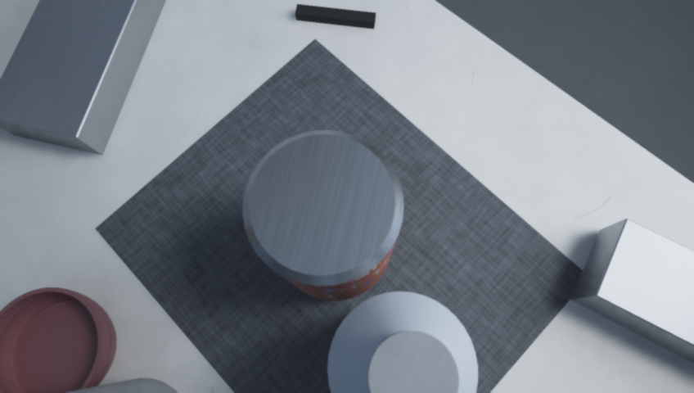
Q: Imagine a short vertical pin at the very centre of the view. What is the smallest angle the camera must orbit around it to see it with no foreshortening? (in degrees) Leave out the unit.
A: 73
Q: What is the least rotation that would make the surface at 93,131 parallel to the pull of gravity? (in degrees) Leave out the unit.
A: 0
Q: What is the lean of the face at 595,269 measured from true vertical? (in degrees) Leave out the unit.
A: 0
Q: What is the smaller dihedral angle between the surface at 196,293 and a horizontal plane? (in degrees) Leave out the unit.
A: 0
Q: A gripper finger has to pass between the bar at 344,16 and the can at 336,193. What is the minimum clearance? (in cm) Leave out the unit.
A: 13.7
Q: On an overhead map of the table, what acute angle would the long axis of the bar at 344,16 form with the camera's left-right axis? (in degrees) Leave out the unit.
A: 9
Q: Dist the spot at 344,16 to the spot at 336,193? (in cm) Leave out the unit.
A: 20.1
